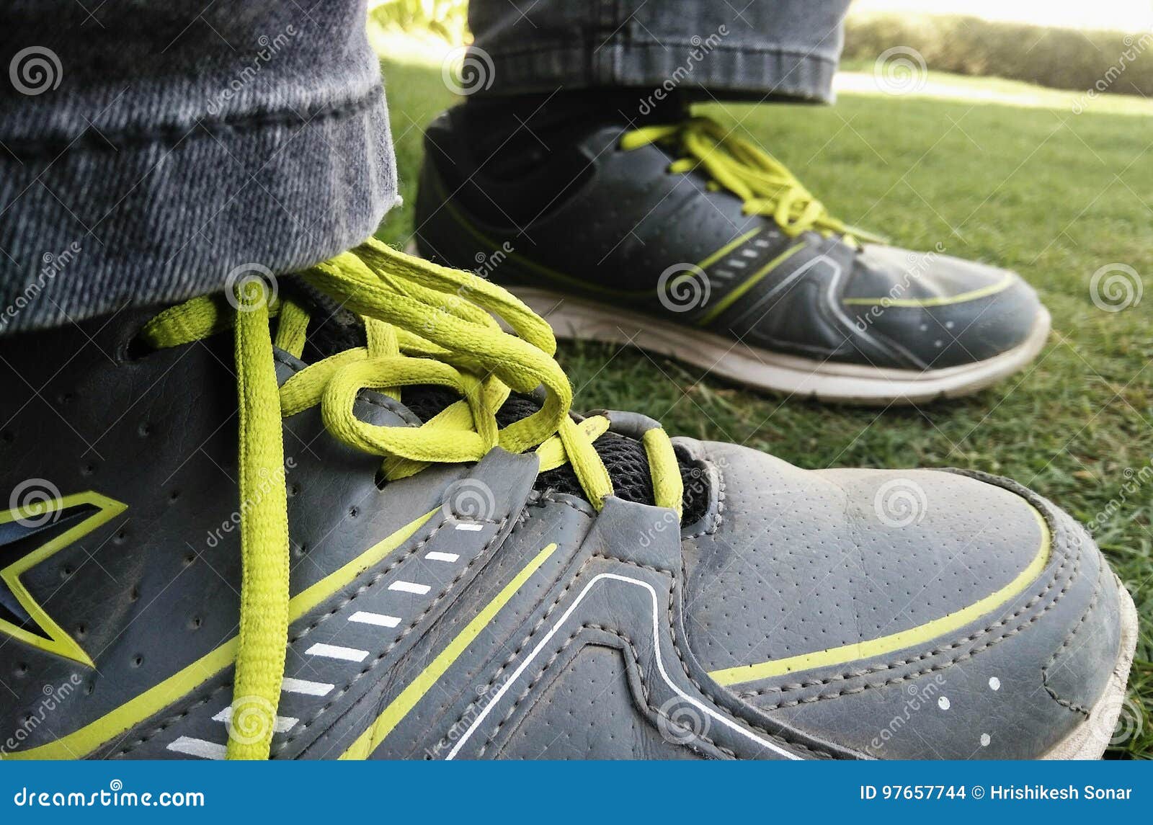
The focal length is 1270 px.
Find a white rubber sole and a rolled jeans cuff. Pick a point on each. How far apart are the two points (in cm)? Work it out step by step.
White rubber sole: pixel (768, 361), depth ≈ 55.1 cm
Rolled jeans cuff: pixel (663, 69), depth ≈ 50.5 cm
Gap in the image plane ≈ 12.4 cm
Depth gap = 55.1 − 50.5 = 4.6 cm
Total distance = √(gap in the image plane² + depth gap²) = √(12.4² + 4.6²) = 13.2 cm
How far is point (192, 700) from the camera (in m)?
0.288
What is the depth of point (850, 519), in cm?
34.8
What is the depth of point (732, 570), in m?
0.328
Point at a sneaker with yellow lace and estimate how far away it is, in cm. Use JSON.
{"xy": [715, 263], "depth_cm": 54.0}
